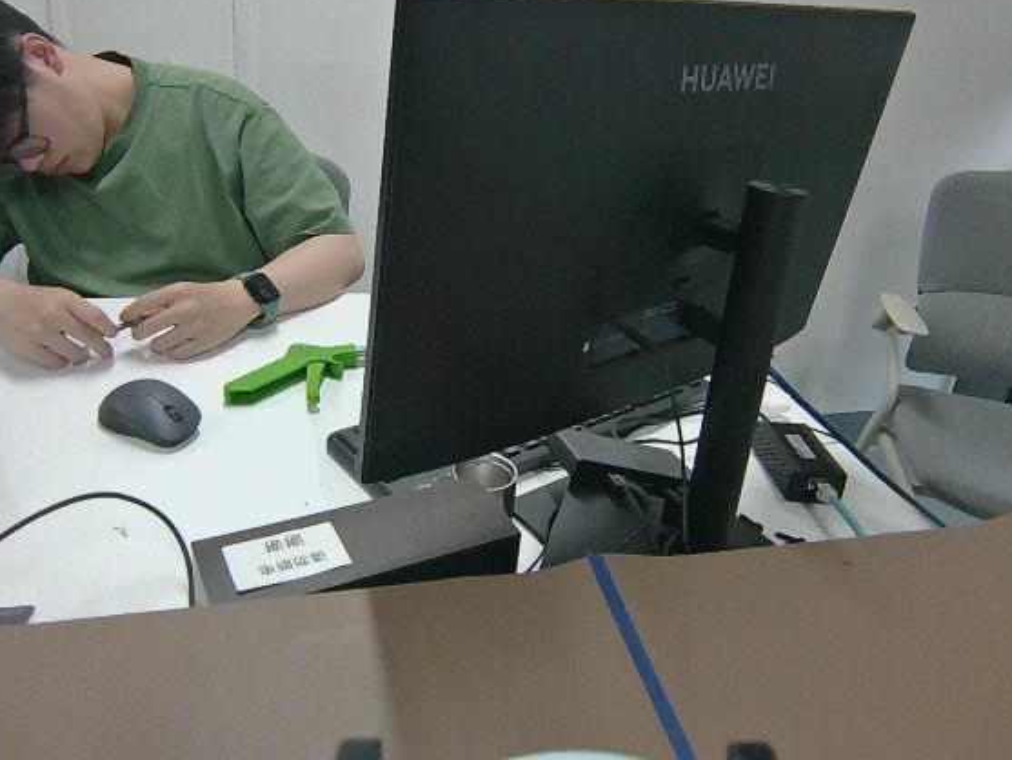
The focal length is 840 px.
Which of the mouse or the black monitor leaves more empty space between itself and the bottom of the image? the black monitor
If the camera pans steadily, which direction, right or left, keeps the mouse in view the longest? left
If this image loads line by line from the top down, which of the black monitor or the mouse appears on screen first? the black monitor
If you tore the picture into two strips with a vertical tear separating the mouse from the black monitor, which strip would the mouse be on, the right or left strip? left
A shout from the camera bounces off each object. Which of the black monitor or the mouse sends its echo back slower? the mouse
